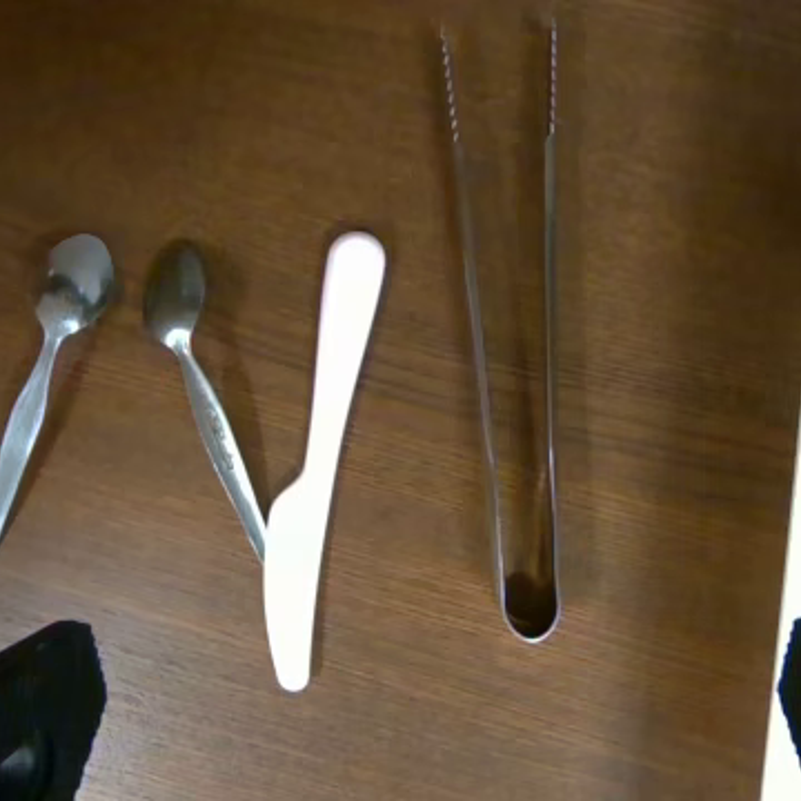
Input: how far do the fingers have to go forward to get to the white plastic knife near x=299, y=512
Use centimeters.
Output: Estimated 15.9 cm.
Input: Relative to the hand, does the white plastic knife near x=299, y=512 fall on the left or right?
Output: Going by the photo, left.
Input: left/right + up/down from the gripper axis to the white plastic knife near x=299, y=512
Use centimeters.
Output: Move 5.6 cm left and 8.7 cm down.
